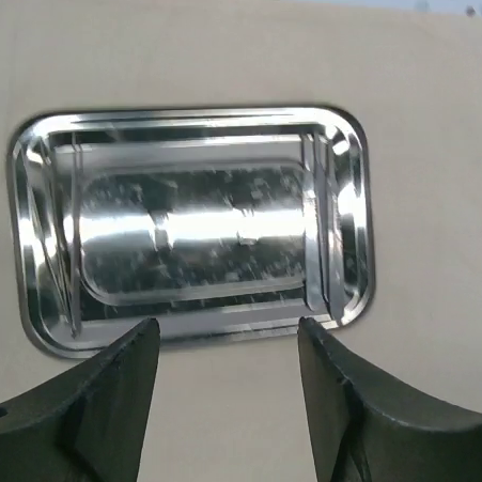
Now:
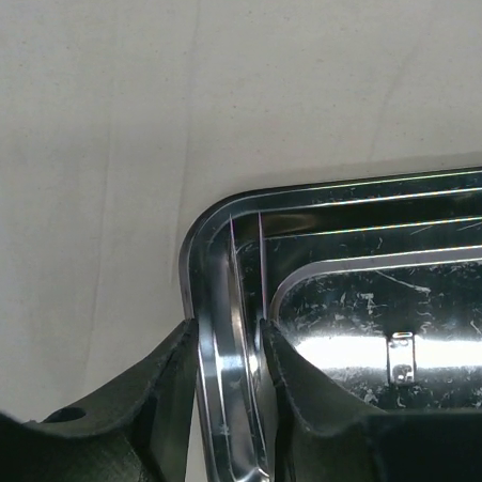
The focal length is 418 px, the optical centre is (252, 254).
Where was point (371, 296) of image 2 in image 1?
[140, 189]
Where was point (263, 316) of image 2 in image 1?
[71, 202]
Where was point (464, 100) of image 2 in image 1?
[193, 74]
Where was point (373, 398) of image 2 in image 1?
[143, 257]
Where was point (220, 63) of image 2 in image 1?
[43, 38]
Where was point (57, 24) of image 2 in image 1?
out of view
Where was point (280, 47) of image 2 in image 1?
[82, 33]
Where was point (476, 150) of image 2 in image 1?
[201, 103]
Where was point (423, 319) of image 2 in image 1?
[173, 203]
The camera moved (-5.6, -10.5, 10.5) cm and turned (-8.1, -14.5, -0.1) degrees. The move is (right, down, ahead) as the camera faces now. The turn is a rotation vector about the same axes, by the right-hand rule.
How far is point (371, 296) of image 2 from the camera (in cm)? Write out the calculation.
In image 1: (140, 189)
Lens distortion: small
With the camera's turn undone = (140, 189) rotated by (8.1, 14.5, 0.1) degrees = (247, 130)
Disparity in y = 130 - 296 = -166 px
Pixels from centre = 130 - 254 = -124 px
Depth = (focal length * move down - pixels from centre * move ahead) / disparity = (418 * (-10.5) - (-124) * 10.5) / (-166) = (-4389 - (-1302)) / (-166) = -3087 / (-166) = 18.6 cm
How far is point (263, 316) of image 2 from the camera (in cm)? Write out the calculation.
In image 1: (71, 202)
Lens distortion: small
With the camera's turn undone = (71, 202) rotated by (8.1, 14.5, 0.1) degrees = (184, 146)
Disparity in y = 146 - 316 = -170 px
Pixels from centre = 146 - 254 = -108 px
Depth = (focal length * move down - pixels from centre * move ahead) / disparity = (418 * (-10.5) - (-108) * 10.5) / (-170) = (-4389 - (-1134)) / (-170) = -3255 / (-170) = 19.1 cm
